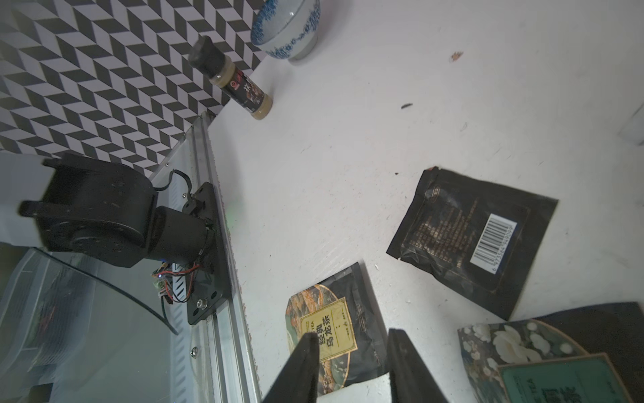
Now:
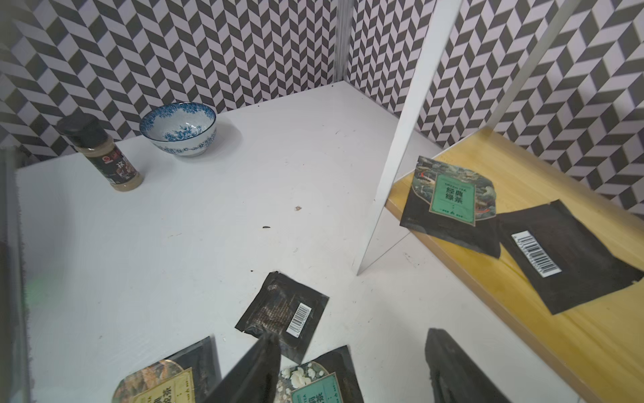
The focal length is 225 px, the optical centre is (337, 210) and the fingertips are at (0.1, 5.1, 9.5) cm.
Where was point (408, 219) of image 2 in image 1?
out of view
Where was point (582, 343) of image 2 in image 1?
out of view
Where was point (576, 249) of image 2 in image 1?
out of view
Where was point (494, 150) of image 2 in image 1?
out of view
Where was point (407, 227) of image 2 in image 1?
out of view
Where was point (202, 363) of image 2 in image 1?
[356, 294]
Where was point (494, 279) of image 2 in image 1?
out of view
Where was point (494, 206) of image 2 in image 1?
out of view
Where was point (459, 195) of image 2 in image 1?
out of view
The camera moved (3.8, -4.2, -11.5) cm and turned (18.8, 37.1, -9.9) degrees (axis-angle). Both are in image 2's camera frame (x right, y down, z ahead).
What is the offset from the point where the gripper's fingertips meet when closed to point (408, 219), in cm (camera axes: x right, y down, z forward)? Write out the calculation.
Same point in image 1: out of view, so can't triangulate
Depth by eye ≈ 17.9 cm
Right of the camera = (x - centre x) × depth / focal length = (408 - 337) × 17.9 / 225 = 5.6 cm
Down from the camera = (y - centre y) × depth / focal length = (219 - 210) × 17.9 / 225 = 0.7 cm
From the fingertips = (right, down, depth) - fingertips = (5.6, 0.7, 17.9) - (0.1, 5.1, 9.5) = (5.5, -4.4, 8.4) cm
Would closing now pinch that exact spot? no
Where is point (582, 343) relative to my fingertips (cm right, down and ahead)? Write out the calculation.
Same point in image 1: out of view, so can't triangulate
Depth by eye ≈ 14.0 cm
Right of the camera ≈ 15.2 cm
Down from the camera ≈ 7.7 cm
From the fingertips = (right, down, depth) - fingertips = (15.2, 7.7, 14.0) - (0.1, 5.1, 9.5) = (15.1, 2.6, 4.5) cm
Would closing now pinch that exact spot? no
